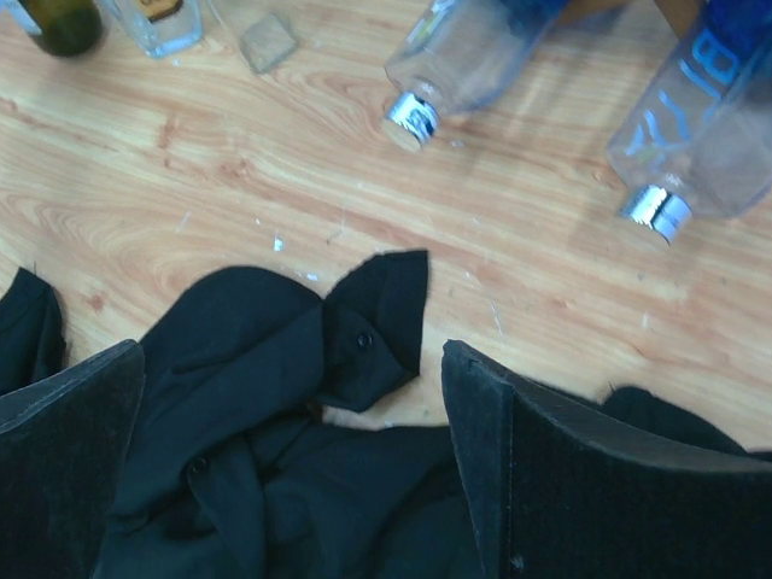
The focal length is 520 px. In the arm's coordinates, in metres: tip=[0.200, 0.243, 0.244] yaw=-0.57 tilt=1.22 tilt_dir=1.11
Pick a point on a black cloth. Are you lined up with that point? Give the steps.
Black cloth: at (265, 493)
Where the gripper would land, going straight down: (401, 421)
Offset right in the picture ≈ -0.076 m
Offset up in the picture ≈ -0.046 m
Picture right, in the arm's axes = (cos(yaw), sin(yaw)) = (cos(-0.57), sin(-0.57)) = (0.842, -0.540)
Picture up, in the arm's axes = (-sin(yaw), cos(yaw)) = (0.540, 0.842)
Move = offset right * picture right + offset up * picture up = -0.076 * (0.842, -0.540) + (-0.046) * (0.540, 0.842) = (-0.089, 0.002) m
New position = tip + move = (0.200, 0.243) + (-0.089, 0.002) = (0.111, 0.245) m
Length of the move = sqrt((-0.089)^2 + 0.002^2) = 0.089 m
Lined up (within 0.02 m)? 0.089 >= 0.02, so no
